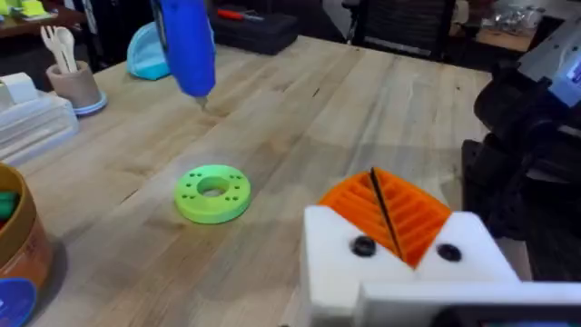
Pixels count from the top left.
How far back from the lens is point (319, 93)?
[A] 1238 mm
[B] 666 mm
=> B
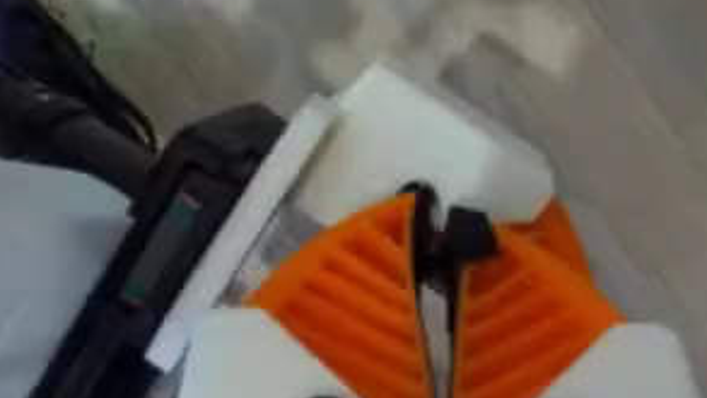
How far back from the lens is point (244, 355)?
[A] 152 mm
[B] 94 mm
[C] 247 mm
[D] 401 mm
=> A
